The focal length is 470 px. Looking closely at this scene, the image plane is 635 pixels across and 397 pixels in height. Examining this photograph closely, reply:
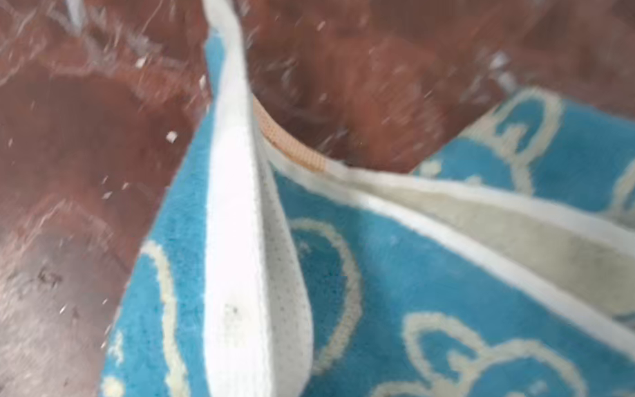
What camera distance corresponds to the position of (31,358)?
153 millimetres

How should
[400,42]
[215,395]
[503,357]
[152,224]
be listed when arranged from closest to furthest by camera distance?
[215,395] → [503,357] → [152,224] → [400,42]

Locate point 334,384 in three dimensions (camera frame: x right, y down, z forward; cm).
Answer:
(0.4, 5.0, 13.7)

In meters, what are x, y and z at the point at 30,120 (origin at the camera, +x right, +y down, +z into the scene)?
(-0.111, -0.028, 0.164)

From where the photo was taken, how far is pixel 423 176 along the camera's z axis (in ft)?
0.552

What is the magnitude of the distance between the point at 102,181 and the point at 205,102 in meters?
0.048

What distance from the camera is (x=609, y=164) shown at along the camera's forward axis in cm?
15.8

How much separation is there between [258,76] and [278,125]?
0.020 meters

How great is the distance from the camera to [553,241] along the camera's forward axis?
0.149 metres

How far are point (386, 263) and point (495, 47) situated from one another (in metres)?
0.099

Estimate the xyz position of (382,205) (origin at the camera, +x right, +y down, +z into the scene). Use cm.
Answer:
(1.9, 0.2, 15.3)

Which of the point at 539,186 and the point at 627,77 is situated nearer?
the point at 539,186

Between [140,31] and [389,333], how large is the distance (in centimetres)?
13.7

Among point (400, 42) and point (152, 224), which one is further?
point (400, 42)

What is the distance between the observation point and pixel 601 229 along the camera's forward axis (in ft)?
0.490

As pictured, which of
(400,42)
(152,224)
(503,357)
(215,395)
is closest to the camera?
(215,395)

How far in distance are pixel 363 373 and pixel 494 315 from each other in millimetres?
40

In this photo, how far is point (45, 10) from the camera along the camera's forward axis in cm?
17.1

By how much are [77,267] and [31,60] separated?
79 mm

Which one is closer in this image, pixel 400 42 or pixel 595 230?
pixel 595 230

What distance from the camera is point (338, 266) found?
0.476 feet

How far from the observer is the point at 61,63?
169 millimetres

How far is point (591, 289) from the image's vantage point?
0.485 ft
